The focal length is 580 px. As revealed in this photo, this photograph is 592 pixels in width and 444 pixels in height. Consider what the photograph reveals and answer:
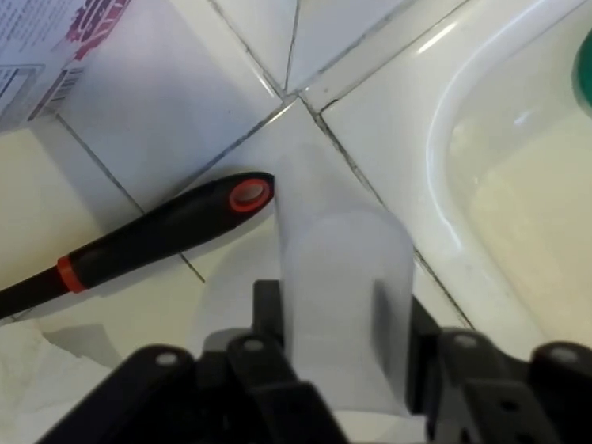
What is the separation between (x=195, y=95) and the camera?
1.040ft

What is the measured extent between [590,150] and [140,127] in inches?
16.45

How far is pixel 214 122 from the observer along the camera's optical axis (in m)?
0.32

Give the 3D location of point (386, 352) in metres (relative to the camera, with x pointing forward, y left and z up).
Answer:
(0.153, -0.023, -0.034)

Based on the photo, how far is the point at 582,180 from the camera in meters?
0.56

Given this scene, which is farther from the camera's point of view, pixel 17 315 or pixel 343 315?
pixel 17 315

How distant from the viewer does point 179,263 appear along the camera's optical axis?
34.4 centimetres

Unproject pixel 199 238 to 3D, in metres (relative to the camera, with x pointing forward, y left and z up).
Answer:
(0.319, 0.054, -0.009)

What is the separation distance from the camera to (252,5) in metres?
0.31

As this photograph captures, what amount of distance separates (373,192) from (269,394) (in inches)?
9.84

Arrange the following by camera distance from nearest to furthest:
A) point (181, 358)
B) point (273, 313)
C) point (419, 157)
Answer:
point (181, 358) → point (273, 313) → point (419, 157)

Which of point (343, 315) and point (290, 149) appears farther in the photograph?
point (290, 149)

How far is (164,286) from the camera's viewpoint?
34.8 centimetres

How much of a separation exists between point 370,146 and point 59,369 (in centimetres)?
21.8

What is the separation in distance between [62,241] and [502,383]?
0.947 feet

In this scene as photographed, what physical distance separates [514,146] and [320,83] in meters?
0.29

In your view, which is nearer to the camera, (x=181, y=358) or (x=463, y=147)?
(x=181, y=358)

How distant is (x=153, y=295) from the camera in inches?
13.76

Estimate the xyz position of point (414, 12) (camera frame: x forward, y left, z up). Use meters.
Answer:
(0.314, -0.060, 0.108)

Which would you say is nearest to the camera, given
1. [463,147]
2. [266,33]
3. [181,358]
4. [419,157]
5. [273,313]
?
[181,358]

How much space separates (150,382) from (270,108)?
0.23 metres

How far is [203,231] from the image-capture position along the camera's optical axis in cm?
31.7

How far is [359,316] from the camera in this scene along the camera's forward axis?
152 millimetres
